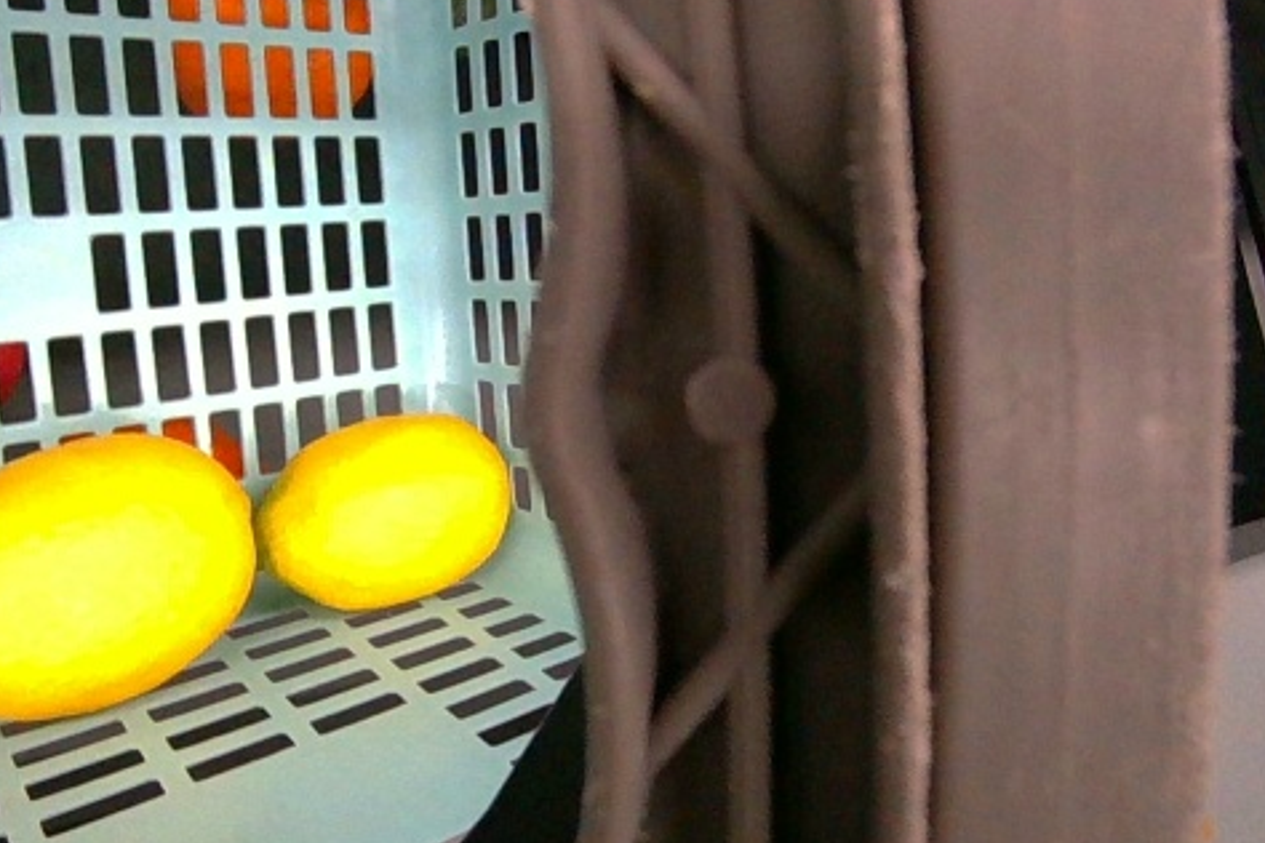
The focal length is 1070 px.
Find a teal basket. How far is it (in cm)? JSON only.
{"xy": [172, 134], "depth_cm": 30.6}
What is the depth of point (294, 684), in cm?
28.0
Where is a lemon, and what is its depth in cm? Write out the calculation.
Location: (390, 508)
Endpoints: (355, 424), (413, 599)
Apparent size = √((413 - 355)² + (599 - 424)²) = 184 px
True size ≈ 5.3 cm
Depth = focal length · true size / apparent size = 1070 · 5.3 / 184 = 30.8 cm
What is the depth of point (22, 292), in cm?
28.4
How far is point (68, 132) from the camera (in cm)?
29.0
